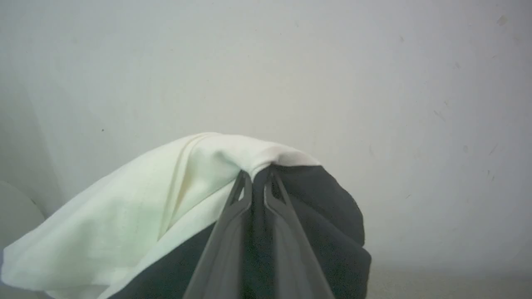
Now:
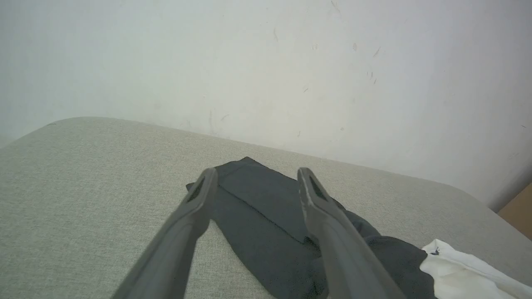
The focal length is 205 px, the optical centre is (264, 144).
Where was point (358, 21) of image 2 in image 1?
[486, 130]
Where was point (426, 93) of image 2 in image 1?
out of view
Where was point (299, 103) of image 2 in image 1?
[412, 217]
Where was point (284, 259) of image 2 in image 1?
out of view
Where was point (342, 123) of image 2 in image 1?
[468, 236]
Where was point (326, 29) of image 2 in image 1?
[446, 142]
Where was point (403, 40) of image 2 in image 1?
out of view
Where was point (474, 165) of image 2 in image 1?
out of view
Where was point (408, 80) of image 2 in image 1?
out of view
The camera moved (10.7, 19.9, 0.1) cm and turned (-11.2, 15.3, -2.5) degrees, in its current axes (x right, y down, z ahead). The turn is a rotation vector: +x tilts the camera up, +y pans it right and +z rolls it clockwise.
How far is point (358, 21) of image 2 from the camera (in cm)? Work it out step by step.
Match in image 1: (486, 130)
Lens distortion: too large to triangulate
Estimated depth ≈ 47.9 cm
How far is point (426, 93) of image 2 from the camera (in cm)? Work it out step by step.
Match in image 1: out of view, so can't triangulate
Estimated depth ≈ 58.7 cm
